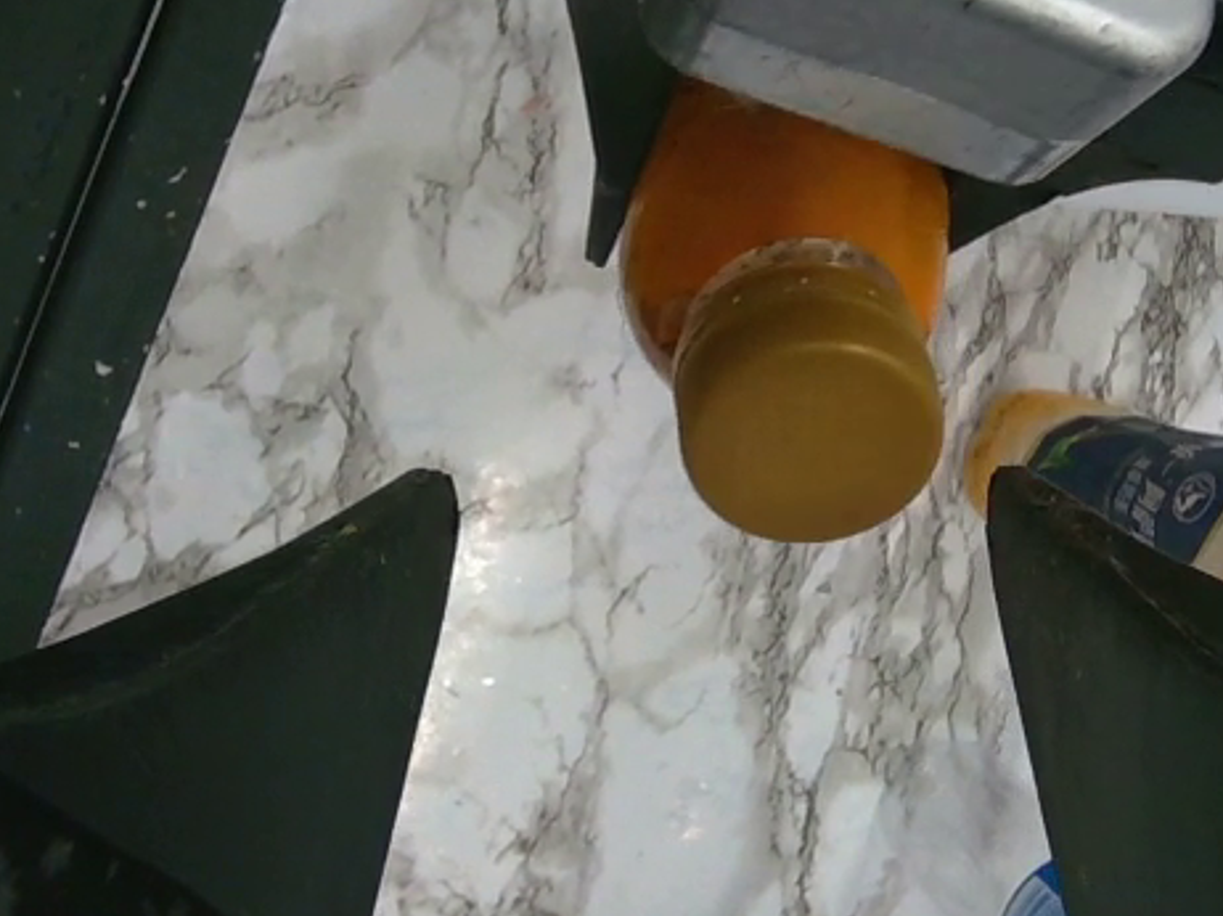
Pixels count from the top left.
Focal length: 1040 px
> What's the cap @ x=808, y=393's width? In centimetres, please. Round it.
4
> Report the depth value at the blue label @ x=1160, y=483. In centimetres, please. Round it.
35
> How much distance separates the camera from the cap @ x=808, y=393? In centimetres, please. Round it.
15
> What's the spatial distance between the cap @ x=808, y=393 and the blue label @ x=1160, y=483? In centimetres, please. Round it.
24
